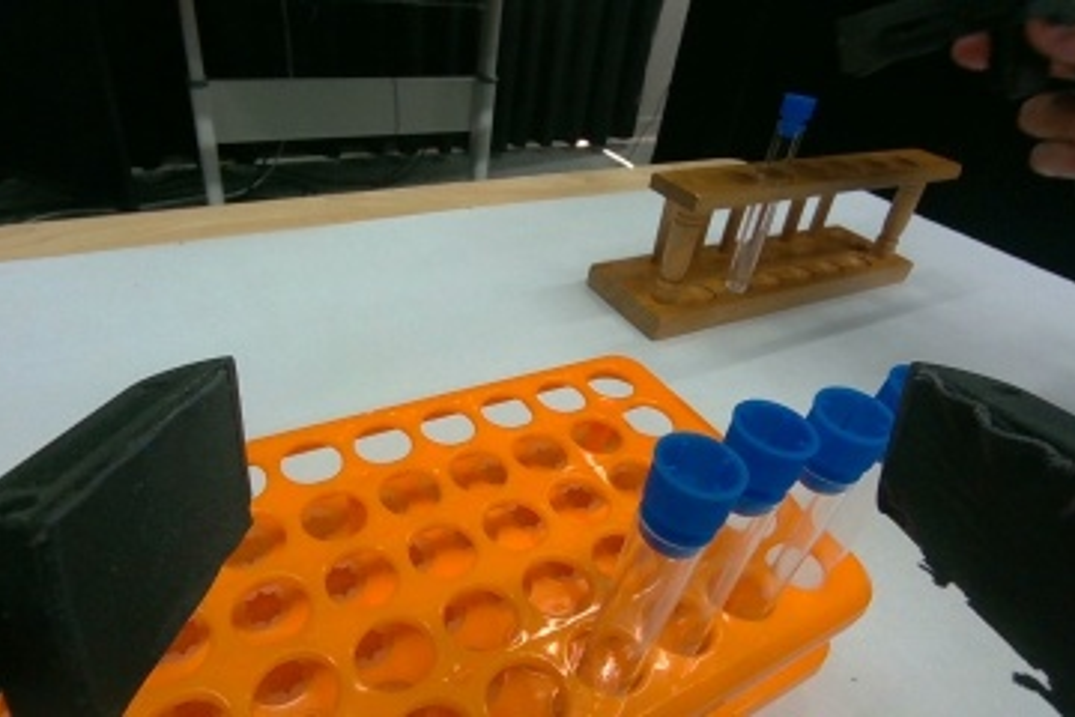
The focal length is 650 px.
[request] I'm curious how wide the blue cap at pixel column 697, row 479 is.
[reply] 0.5 inches
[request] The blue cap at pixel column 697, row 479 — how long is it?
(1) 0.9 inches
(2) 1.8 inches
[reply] 1
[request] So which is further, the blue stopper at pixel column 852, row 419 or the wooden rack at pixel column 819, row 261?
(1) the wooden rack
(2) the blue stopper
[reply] 1
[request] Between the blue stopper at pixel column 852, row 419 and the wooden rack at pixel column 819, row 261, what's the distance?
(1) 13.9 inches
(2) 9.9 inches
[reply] 1
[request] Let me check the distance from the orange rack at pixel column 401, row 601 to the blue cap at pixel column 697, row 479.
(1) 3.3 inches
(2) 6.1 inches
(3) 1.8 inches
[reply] 1
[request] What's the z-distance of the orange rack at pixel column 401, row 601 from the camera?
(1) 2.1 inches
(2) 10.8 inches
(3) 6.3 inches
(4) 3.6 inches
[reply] 3
